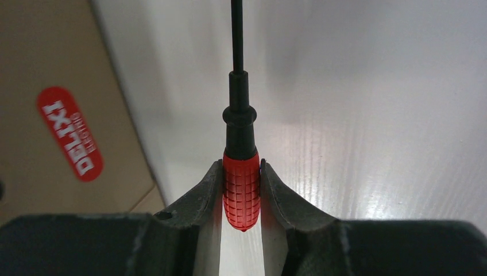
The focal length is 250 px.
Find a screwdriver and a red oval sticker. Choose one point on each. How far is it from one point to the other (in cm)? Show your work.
Screwdriver: at (241, 190), depth ~ 13.5 cm
Red oval sticker: at (70, 133), depth ~ 18.2 cm
Offset across the image ~ 13.2 cm
Depth offset = 18.2 - 13.5 = 4.7 cm
Total distance = sqrt(offset across the image**2 + depth offset**2) = sqrt(13.2**2 + 4.7**2) = 14.0 cm
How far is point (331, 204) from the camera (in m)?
0.210
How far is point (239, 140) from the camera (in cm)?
12.3
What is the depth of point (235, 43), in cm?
10.6
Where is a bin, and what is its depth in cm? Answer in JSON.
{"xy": [34, 184], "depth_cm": 16.1}
